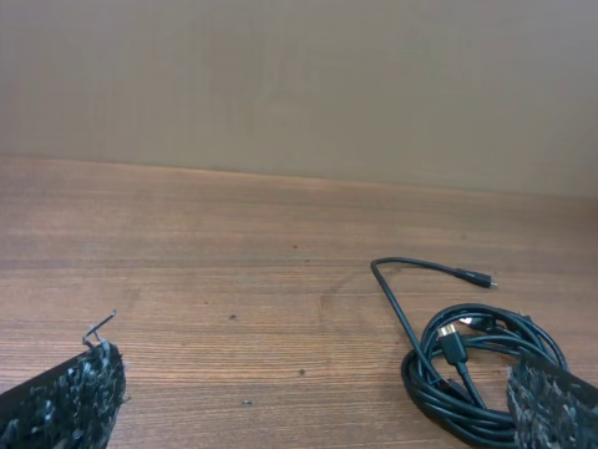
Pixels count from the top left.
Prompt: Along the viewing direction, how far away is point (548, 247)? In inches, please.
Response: Approximately 20.6 inches.

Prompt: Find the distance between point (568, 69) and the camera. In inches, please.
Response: Approximately 22.7 inches.

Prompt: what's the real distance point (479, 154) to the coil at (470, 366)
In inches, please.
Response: Approximately 16.2 inches.

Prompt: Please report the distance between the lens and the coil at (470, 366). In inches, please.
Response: Approximately 13.0 inches.

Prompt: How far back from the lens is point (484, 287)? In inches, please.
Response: Approximately 16.9 inches.

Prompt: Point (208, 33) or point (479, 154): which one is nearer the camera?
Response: Point (208, 33).

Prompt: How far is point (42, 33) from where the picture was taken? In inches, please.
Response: Approximately 20.4 inches.

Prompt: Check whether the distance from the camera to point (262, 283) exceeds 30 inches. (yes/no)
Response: No.

